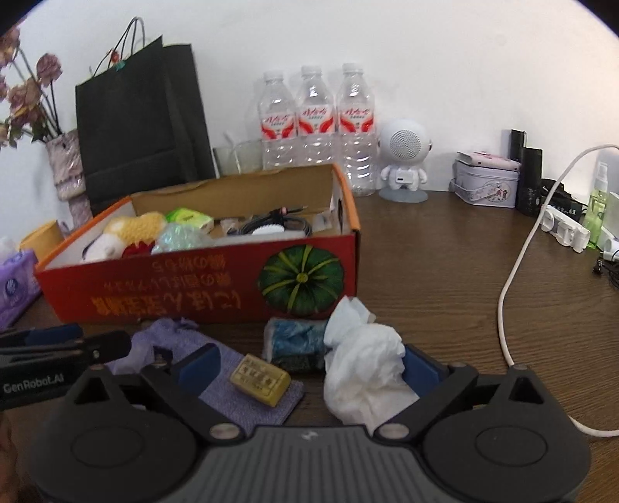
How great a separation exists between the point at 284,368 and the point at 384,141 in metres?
0.365

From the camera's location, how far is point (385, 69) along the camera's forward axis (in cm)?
36.9

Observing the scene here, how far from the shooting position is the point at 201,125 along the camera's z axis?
43.7 cm

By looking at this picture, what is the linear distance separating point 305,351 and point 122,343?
0.113 m

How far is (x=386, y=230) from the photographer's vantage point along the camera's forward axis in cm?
33.9

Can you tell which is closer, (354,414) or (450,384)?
(450,384)

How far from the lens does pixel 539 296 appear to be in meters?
0.205

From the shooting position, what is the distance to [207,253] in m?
0.178

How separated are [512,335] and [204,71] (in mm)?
586

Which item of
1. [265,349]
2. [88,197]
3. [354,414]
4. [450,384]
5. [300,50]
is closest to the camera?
[450,384]

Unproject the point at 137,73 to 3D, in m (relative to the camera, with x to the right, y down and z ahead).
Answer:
(-0.281, -0.333, 0.311)

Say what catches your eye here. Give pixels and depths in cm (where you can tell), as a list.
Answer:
- white cable (510, 278)
- yellow block (260, 379): 15.5 cm
- box (193, 293): 19.9 cm

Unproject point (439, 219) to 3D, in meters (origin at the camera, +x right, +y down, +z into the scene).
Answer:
(0.175, -0.082, 0.361)

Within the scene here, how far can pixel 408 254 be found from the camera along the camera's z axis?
288mm

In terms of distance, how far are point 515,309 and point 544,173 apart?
425 mm

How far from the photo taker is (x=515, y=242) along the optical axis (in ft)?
0.957

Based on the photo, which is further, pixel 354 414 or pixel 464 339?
pixel 464 339

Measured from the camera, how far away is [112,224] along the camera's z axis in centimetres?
30.1
